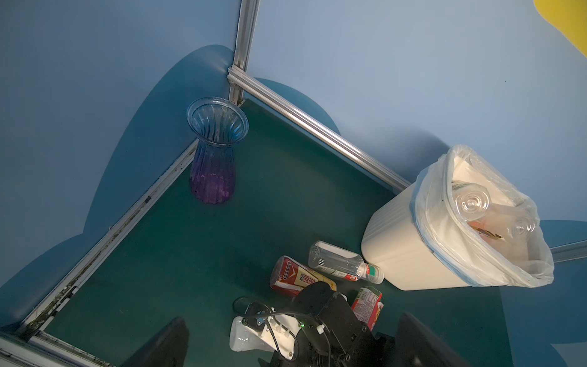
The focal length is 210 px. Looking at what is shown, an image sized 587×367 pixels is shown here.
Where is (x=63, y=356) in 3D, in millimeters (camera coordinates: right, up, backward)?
(-366, -256, -309)

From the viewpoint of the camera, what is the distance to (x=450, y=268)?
16.38 inches

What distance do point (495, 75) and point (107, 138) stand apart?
0.755 meters

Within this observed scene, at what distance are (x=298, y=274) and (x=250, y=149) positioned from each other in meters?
0.358

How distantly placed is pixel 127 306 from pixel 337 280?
0.454 m

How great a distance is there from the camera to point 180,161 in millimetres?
526

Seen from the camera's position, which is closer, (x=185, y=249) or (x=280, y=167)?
(x=185, y=249)

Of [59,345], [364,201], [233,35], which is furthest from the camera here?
[364,201]

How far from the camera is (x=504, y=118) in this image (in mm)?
521

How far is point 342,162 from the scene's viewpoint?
74.0cm

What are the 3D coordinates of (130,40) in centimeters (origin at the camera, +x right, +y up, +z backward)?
(-22.8, 18.6, -30.5)

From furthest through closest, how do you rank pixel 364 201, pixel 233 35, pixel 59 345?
pixel 364 201
pixel 233 35
pixel 59 345

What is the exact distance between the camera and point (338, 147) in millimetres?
681

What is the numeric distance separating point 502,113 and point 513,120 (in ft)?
0.103

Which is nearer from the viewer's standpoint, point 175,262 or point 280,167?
point 175,262

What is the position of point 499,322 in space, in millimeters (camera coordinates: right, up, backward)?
(697, -436, -681)

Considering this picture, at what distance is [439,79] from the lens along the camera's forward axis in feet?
1.685

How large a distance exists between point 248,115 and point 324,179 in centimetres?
30.7

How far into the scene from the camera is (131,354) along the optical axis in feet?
1.102

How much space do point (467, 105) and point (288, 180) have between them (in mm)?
479

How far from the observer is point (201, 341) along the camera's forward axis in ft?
1.238

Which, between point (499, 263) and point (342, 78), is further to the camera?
point (342, 78)

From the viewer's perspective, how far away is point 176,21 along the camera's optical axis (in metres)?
0.368
